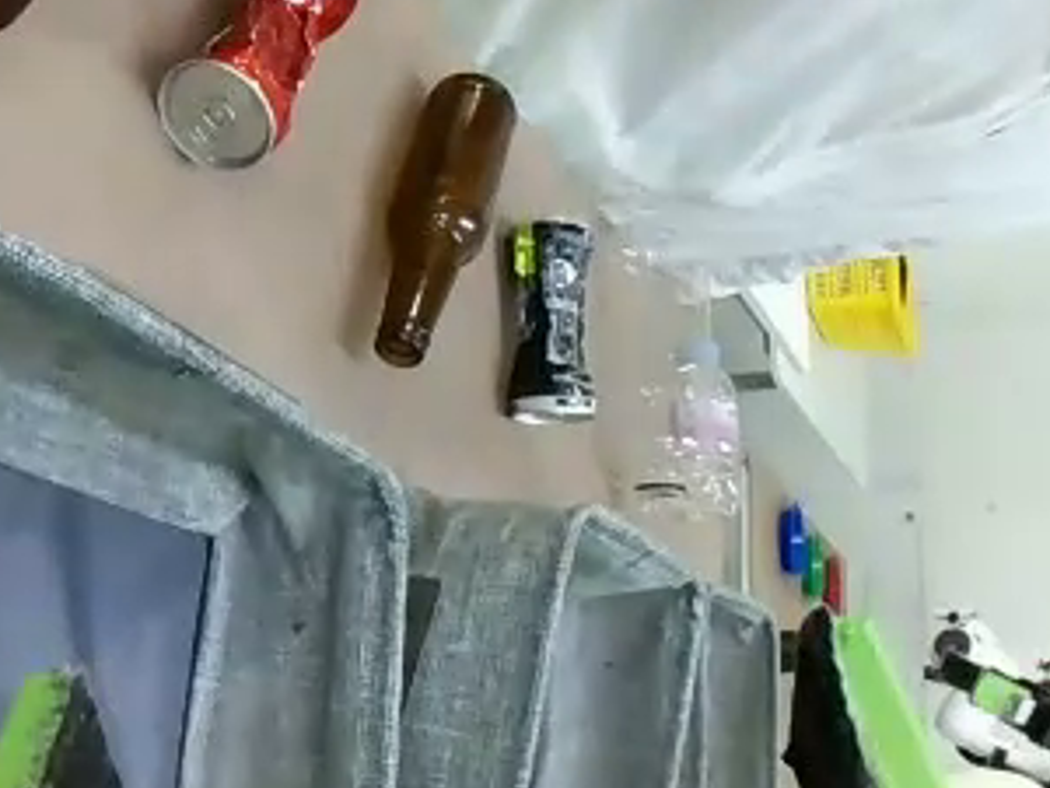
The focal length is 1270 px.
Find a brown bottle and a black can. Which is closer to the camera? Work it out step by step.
Brown bottle: pixel (453, 162), depth ≈ 67.2 cm
Black can: pixel (547, 253), depth ≈ 80.2 cm
Comparison: 67.2 < 80.2
Closer to the camera: brown bottle
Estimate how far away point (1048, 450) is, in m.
3.02
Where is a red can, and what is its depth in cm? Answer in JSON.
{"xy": [222, 103], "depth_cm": 49.6}
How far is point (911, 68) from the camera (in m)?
0.87
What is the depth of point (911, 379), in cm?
327.1
